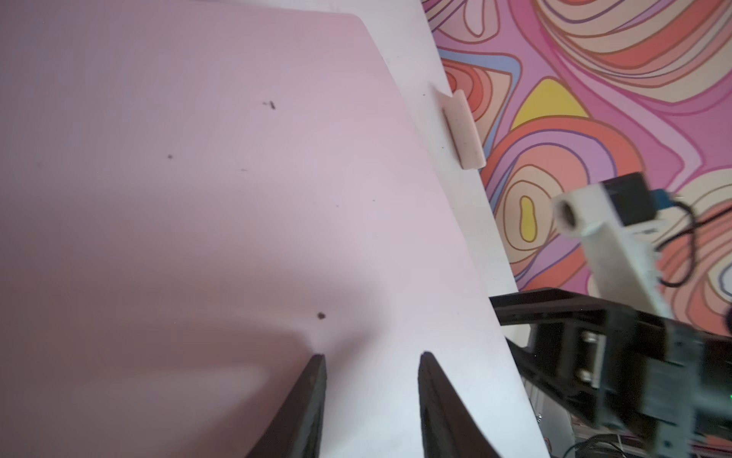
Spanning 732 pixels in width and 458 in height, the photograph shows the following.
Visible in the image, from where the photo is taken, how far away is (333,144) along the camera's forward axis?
0.425 ft

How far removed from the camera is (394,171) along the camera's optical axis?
14.6 cm

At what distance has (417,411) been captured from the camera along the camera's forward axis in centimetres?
10.9

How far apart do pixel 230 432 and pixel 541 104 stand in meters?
0.598

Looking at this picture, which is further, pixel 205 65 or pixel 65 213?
pixel 205 65

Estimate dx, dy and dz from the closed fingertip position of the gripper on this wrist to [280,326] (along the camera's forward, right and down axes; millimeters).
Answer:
(1, -32, -16)

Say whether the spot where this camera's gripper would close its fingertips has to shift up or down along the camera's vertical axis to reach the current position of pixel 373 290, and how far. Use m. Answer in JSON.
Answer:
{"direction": "up", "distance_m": 0.023}

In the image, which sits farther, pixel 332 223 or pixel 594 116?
pixel 594 116

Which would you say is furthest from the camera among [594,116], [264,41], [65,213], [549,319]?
[594,116]

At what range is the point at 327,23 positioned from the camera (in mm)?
160

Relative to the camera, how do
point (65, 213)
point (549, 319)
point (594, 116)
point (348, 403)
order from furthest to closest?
point (594, 116)
point (549, 319)
point (348, 403)
point (65, 213)

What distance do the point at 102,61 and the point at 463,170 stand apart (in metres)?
0.453

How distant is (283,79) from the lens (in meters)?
0.126

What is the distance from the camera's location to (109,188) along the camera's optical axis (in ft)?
0.257

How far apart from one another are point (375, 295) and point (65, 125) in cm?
11.8

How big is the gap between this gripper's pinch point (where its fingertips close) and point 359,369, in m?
0.011

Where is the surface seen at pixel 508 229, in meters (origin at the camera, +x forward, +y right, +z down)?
(0.574, 0.315, 0.010)

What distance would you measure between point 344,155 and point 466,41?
0.538m

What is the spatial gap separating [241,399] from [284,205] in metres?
0.066

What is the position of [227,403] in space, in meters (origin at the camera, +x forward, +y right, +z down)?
(0.083, -0.046, 0.054)

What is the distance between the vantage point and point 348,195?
0.408 feet

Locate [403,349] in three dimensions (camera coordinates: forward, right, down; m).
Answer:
(0.115, 0.016, 0.052)

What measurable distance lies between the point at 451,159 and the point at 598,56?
0.904 feet

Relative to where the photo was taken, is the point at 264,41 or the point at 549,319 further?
the point at 549,319

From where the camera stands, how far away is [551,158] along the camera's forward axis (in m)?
0.486

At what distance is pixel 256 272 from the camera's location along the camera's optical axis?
9.5 cm

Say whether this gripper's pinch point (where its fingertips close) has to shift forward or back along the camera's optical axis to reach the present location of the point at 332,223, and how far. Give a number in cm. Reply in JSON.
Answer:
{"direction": "forward", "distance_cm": 2.1}
